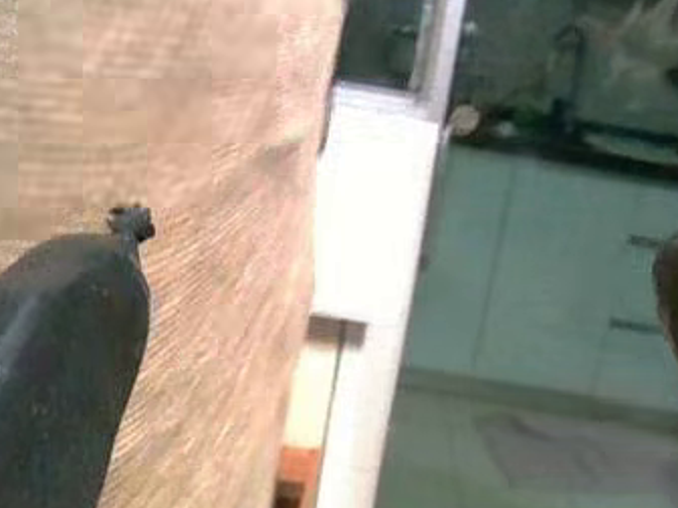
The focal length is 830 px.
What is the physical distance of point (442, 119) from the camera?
1102 mm

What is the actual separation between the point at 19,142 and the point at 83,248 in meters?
0.026

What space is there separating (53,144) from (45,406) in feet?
0.156

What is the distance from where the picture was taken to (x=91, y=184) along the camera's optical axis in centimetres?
11.3

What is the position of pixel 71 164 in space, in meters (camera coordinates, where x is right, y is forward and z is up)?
(-0.036, 0.110, 0.012)

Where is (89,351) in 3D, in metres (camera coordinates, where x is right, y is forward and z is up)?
(-0.024, 0.080, -0.009)

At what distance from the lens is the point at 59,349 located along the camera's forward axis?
0.073 metres

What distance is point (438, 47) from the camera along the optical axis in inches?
42.02

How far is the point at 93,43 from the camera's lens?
0.107 meters

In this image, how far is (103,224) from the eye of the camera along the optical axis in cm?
11.5

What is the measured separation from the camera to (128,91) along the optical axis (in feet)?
0.370

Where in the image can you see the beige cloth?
(162, 95)

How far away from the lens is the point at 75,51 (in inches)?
4.16

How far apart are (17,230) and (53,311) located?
0.132 ft
